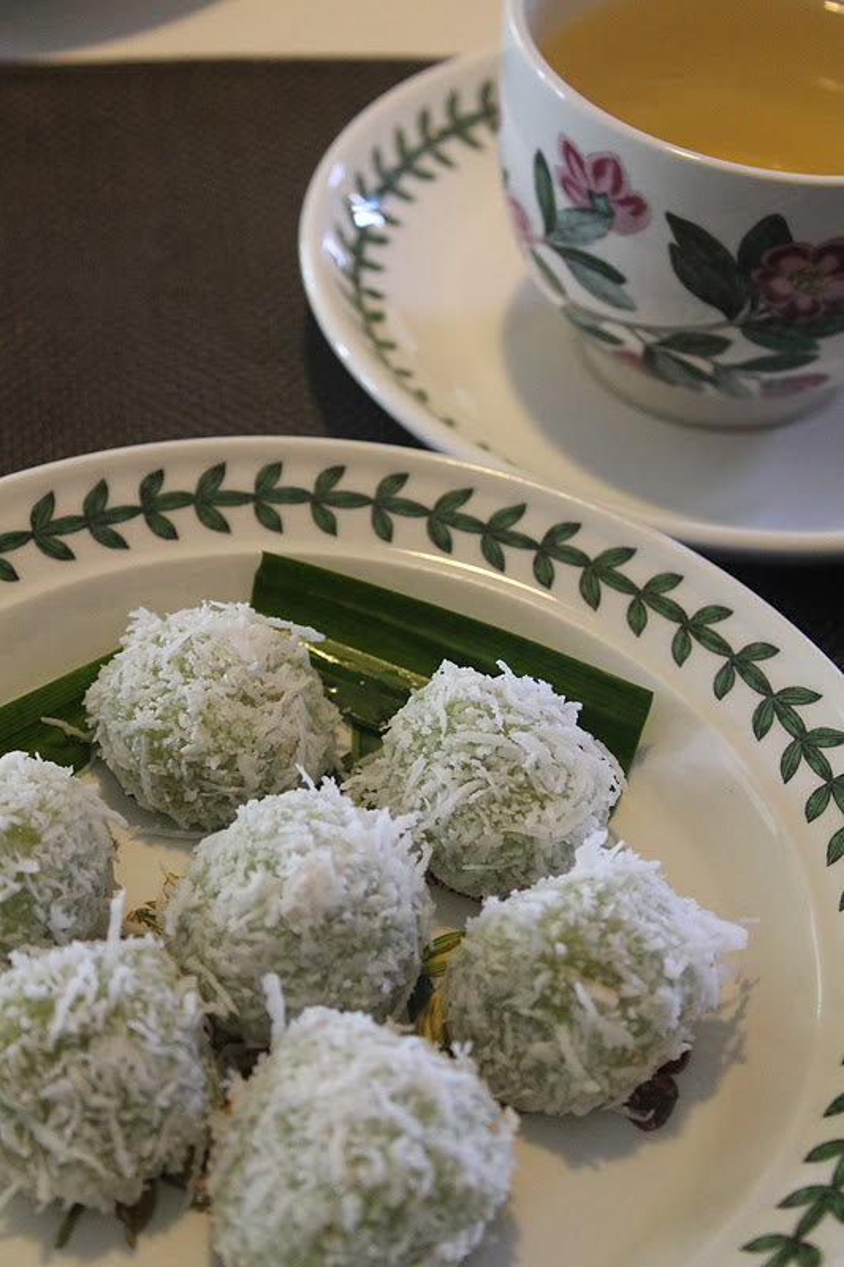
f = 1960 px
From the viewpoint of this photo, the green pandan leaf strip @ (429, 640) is 0.299 m away.
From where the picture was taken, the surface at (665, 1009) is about 0.247 m away.
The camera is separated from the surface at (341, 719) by 0.294 m.
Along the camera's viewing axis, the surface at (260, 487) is 0.304 m out.
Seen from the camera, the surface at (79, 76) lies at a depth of 0.404 m.
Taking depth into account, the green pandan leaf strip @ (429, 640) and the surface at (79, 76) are 0.173 m apart.
